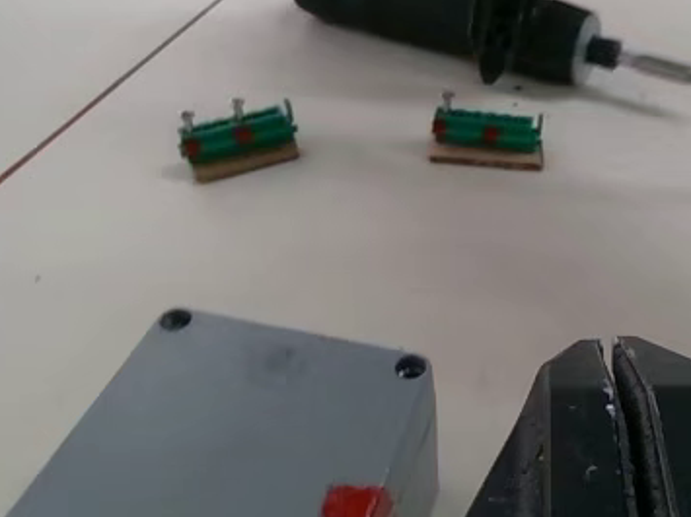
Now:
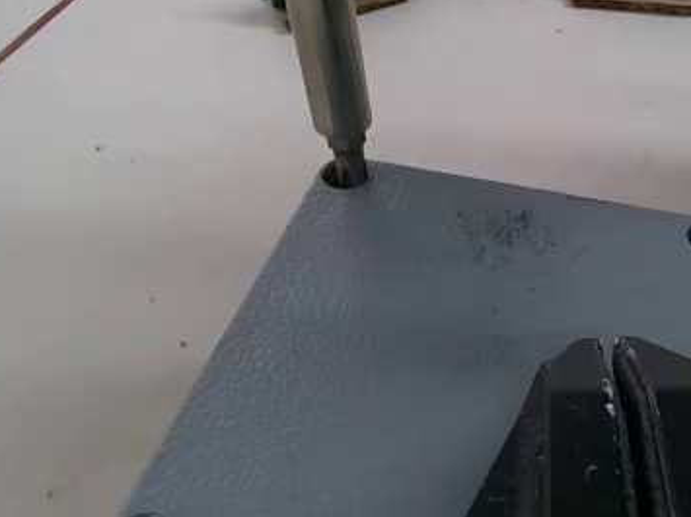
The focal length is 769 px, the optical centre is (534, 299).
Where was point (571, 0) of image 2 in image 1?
[429, 158]
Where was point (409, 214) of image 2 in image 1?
[213, 349]
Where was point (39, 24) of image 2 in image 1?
[6, 175]
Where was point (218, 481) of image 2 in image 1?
out of view
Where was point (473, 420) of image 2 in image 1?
[221, 485]
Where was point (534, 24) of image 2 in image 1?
[395, 178]
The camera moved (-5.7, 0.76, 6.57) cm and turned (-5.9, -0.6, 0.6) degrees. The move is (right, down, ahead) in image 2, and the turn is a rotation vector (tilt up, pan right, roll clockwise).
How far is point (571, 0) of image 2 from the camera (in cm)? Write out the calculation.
In image 1: (429, 158)
Lens distortion: small
Without the rotation = (429, 158) rotated by (5.9, 0.6, -0.6) degrees = (433, 76)
Shift in x = 433 − 571 = -138 px
Pixels from centre = 433 − 534 = -101 px
Depth = (focal length × move right − pixels from centre × move ahead) ÷ shift = (769 × (-5.7) − (-101) × 6.57) ÷ (-138) = (-4383.3 − (-663.57)) ÷ (-138) = -3719.73 ÷ (-138) = 27.0 cm
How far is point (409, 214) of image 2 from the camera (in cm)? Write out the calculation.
In image 1: (213, 349)
Lens distortion: small
Without the rotation = (213, 349) rotated by (5.9, 0.6, -0.6) degrees = (223, 273)
Shift in x = 223 − 409 = -186 px
Pixels from centre = 223 − 534 = -311 px
Depth = (focal length × move right − pixels from centre × move ahead) ÷ shift = (769 × (-5.7) − (-311) × 6.57) ÷ (-186) = (-4383.3 − (-2043.27)) ÷ (-186) = -2340.03 ÷ (-186) = 12.6 cm
